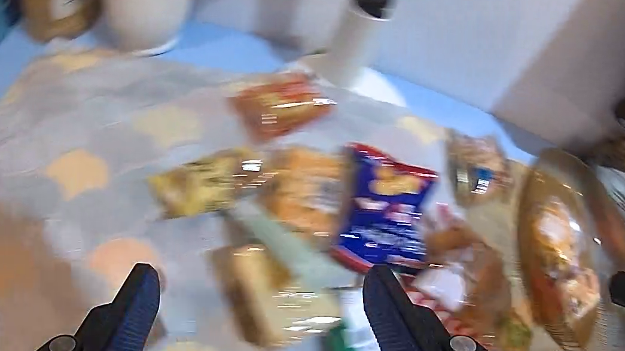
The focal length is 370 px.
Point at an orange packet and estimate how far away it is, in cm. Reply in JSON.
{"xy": [283, 105], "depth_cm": 31.8}
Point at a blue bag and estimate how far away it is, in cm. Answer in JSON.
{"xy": [381, 207], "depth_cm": 29.2}
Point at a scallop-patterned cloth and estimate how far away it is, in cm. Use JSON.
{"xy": [73, 171], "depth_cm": 29.0}
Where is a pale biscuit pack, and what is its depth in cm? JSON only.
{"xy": [259, 290], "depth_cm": 23.6}
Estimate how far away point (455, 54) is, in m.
0.41
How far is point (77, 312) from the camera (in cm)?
23.2
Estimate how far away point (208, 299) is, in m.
0.26
